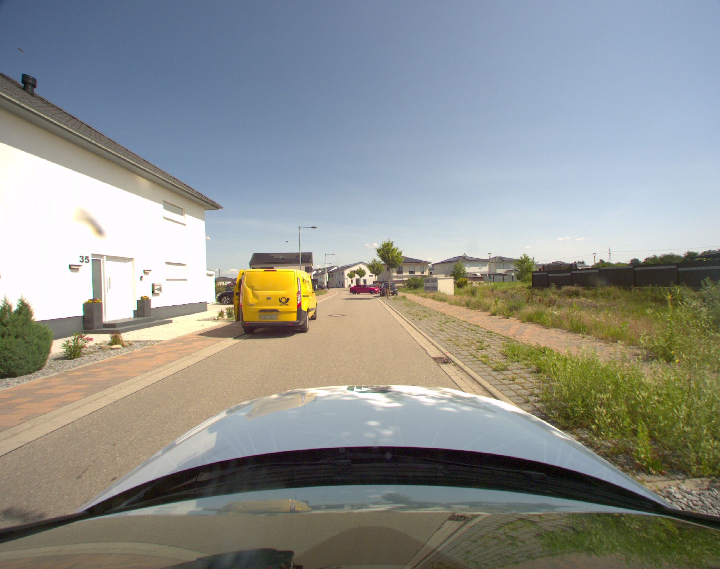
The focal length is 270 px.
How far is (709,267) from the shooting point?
1859 cm

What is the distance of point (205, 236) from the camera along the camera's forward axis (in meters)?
14.5

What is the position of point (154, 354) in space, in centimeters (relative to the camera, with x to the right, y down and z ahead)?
(-468, 156, 597)

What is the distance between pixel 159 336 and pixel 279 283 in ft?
12.9

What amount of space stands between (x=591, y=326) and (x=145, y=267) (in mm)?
14774

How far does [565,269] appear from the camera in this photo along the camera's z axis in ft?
92.0

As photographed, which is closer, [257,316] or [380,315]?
[257,316]

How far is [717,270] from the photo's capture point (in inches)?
718

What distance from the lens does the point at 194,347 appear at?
662 centimetres

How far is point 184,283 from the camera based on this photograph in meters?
12.9

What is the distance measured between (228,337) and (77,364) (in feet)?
10.0

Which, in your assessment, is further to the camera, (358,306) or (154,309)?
(358,306)

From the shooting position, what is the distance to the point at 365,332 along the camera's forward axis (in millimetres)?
8376

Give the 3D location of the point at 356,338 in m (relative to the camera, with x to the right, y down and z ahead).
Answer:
(-0.24, 1.54, 7.59)

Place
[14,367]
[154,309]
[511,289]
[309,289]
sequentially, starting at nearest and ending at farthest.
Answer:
[14,367] < [309,289] < [154,309] < [511,289]

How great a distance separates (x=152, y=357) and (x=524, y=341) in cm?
826

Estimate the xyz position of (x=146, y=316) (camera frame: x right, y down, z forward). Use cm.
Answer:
(-827, 124, 1020)

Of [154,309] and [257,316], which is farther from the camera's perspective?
[154,309]

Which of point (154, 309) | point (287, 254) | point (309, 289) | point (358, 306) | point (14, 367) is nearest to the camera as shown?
point (14, 367)

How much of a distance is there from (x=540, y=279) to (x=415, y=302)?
67.1 feet

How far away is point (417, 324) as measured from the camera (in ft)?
31.4

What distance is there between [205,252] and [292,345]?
11.0m

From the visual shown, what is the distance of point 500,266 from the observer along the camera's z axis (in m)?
74.6
